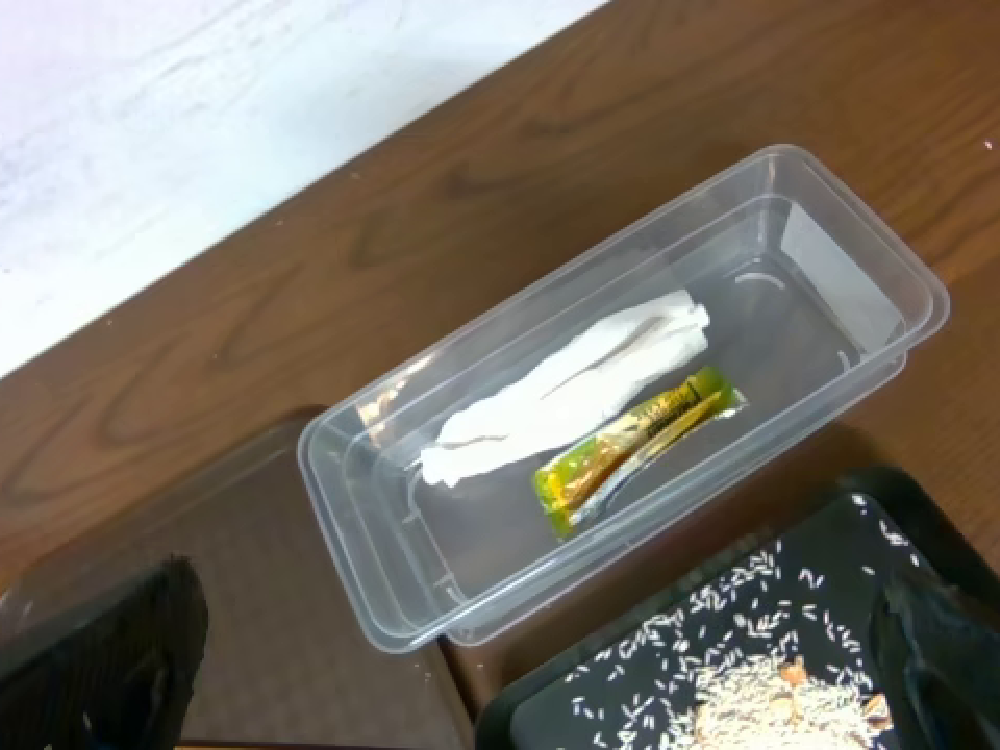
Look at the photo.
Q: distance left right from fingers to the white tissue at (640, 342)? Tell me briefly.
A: Approximately 66 millimeters right.
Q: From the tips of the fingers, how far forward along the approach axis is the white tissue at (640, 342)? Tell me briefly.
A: I'd say 312 millimeters.
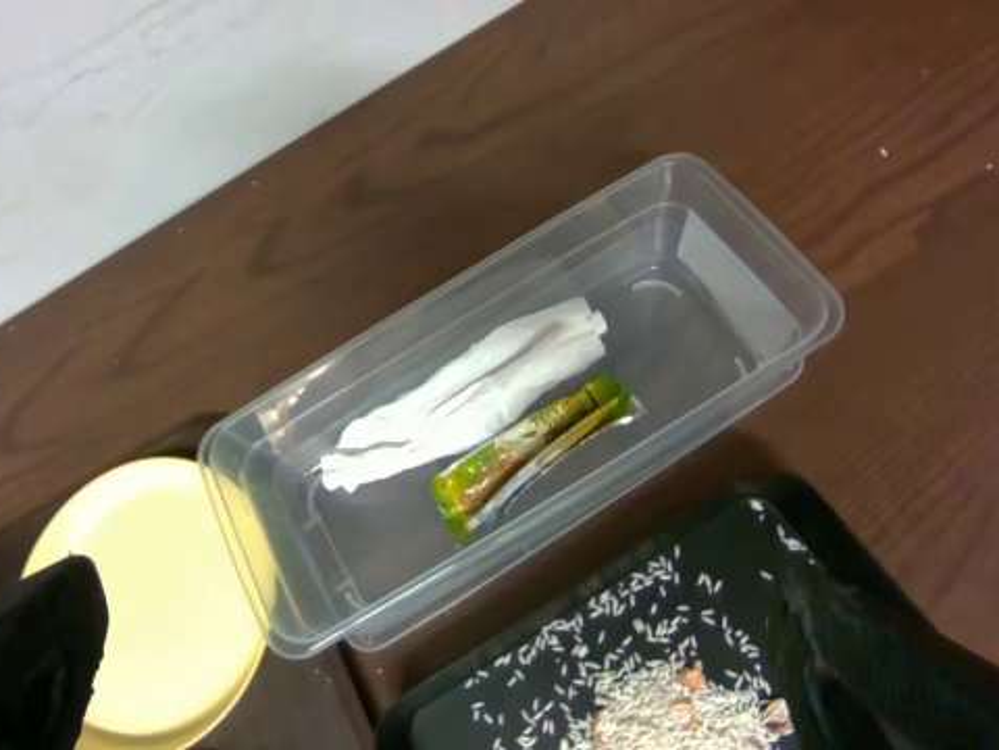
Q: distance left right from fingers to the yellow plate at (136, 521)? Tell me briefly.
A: Approximately 207 millimeters left.
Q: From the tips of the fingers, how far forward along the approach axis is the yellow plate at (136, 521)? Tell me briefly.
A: I'd say 311 millimeters.
